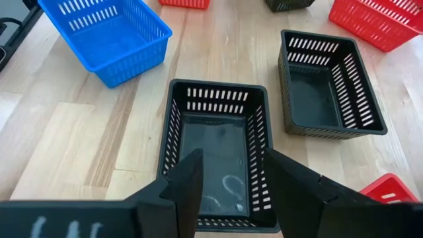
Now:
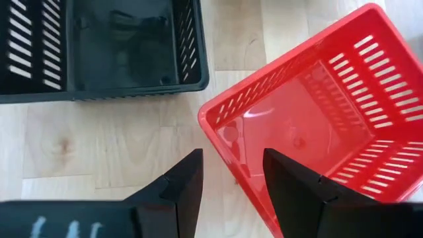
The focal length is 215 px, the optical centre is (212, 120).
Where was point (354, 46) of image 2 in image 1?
[383, 197]
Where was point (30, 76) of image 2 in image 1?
hidden
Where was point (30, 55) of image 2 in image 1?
hidden
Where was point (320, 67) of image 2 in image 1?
hidden
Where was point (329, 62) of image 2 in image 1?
hidden
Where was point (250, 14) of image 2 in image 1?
[298, 157]
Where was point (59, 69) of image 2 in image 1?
hidden
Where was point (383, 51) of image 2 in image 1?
hidden
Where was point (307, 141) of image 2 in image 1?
out of view
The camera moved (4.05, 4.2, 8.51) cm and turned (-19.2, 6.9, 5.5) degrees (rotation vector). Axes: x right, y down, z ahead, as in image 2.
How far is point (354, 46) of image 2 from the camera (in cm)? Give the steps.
Match in image 1: (383, 197)
Lens distortion: small
Corrected for the turn = (383, 197) rotated by (19.2, -6.9, -5.5) degrees = (340, 106)
Parallax in y = 106 - 46 = 60 px
Pixels from centre = 106 - 120 = -14 px
Depth = (focal length * move down - pixels from centre * move ahead) / parallax = (215 * 4.2 - (-14) * 8.51) / 60 = (903 - (-119.14)) / 60 = 1022.14 / 60 = 17.0 cm
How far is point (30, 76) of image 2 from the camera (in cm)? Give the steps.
Match in image 1: hidden, so can't triangulate
Estimated depth: about 12.2 cm
